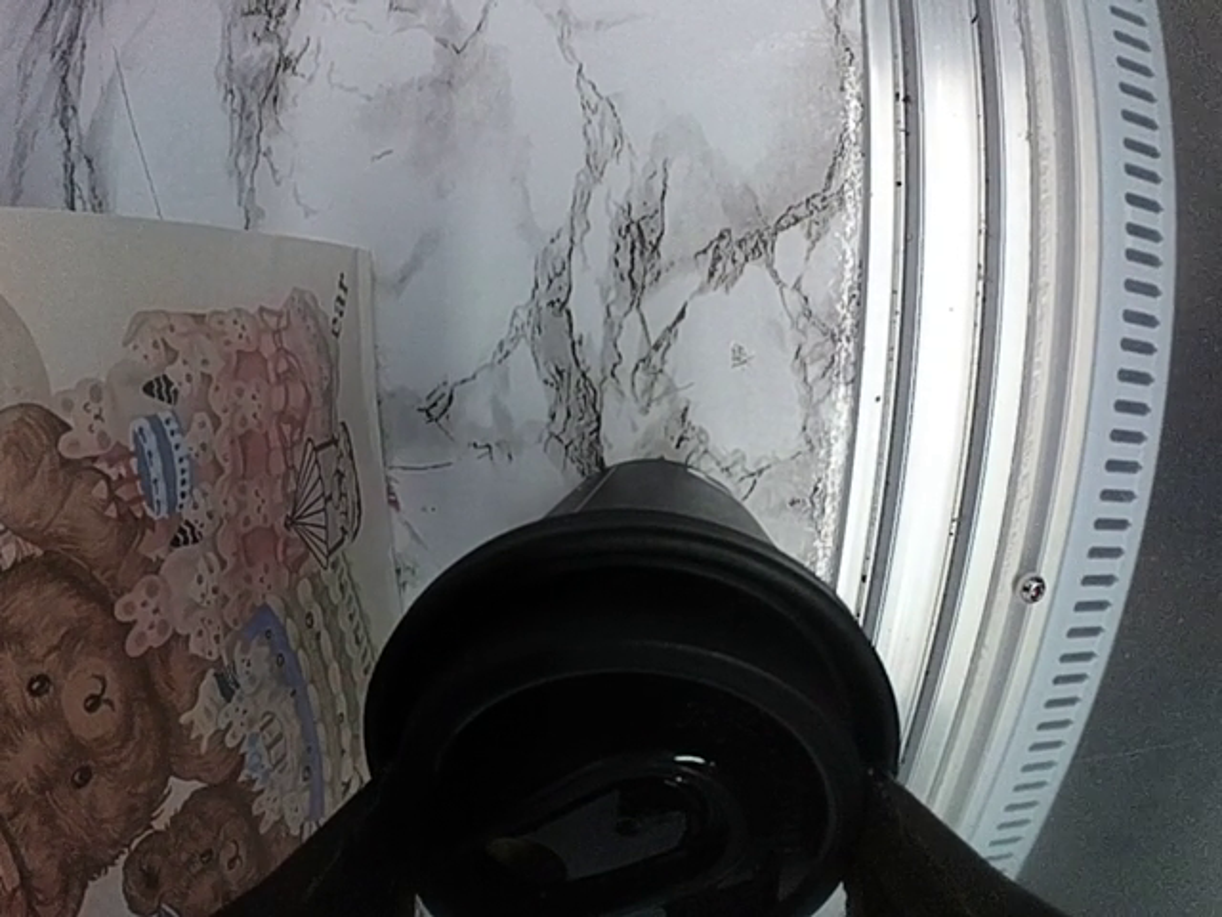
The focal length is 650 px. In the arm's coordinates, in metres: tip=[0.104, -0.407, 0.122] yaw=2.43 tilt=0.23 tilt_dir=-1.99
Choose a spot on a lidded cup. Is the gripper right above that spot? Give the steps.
Lidded cup: pixel (631, 707)
Where the gripper would land: (628, 807)
Error right in the image ≈ 0.001 m
Error up in the image ≈ 0.026 m
Image right, in the arm's axes = (cos(yaw), sin(yaw)) = (cos(2.43), sin(2.43)) = (-0.757, 0.653)
Image up, in the arm's axes = (-sin(yaw), cos(yaw)) = (-0.653, -0.757)
Move = error right · image right + error up · image up = 0.001 · (-0.757, 0.653) + 0.026 · (-0.653, -0.757) = (-0.018, -0.019) m
Target = tip + move = (0.104, -0.407) + (-0.018, -0.019) = (0.086, -0.426) m
Distance to move = √((-0.018)² + (-0.019)²) = 0.026 m
Lined up (within 0.02 m)? 0.026 ≥ 0.02, so no
